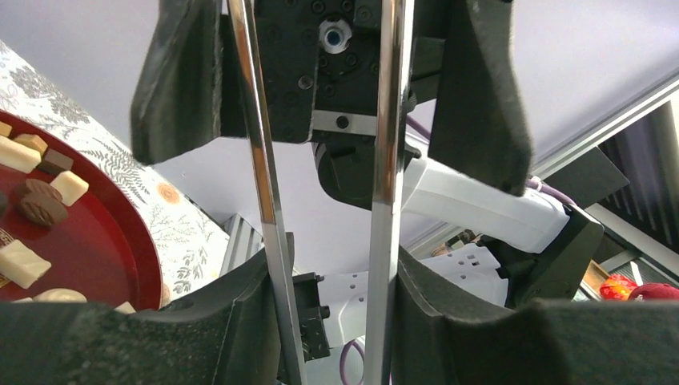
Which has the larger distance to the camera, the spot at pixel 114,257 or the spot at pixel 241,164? The spot at pixel 241,164
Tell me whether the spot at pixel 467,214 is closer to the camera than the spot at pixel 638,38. Yes
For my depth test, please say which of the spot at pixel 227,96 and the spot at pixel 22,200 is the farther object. The spot at pixel 22,200
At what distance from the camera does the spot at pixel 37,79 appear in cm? 43 cm
